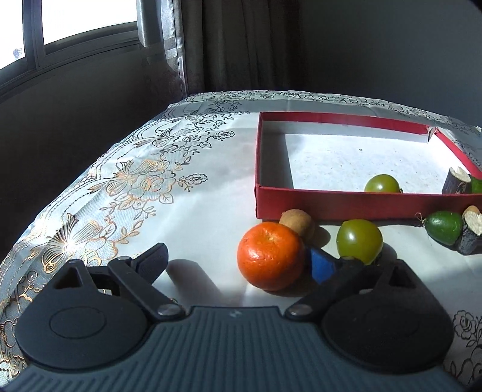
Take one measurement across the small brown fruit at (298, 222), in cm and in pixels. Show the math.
Actual span ≈ 2.8 cm
Opposite edges: (284, 211), (314, 234)
Apparent span = √((314 - 284)² + (234 - 211)²) = 38 px
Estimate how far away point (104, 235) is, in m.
0.18
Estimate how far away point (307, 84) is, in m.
1.16
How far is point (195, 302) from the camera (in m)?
0.13
